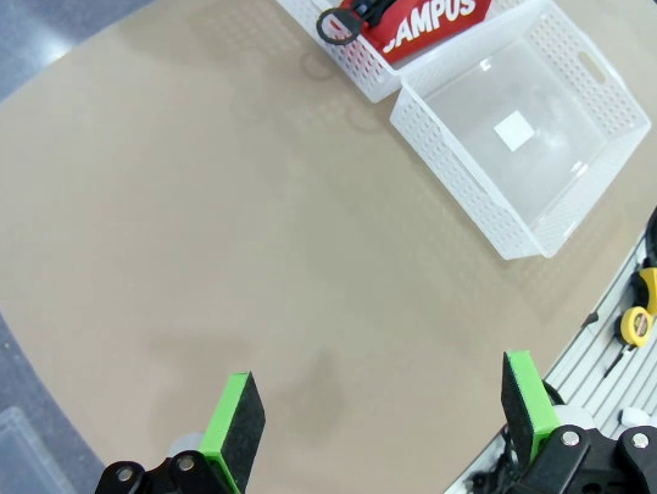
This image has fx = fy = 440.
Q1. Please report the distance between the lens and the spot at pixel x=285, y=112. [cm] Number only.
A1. 42.7

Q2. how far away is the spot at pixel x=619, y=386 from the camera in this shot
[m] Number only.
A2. 0.584

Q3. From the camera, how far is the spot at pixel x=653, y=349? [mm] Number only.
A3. 613

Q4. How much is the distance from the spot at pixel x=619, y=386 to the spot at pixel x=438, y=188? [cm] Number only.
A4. 48.2

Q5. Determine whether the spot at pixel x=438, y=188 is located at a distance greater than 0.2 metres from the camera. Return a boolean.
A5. True

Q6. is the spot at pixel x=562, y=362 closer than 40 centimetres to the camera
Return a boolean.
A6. False

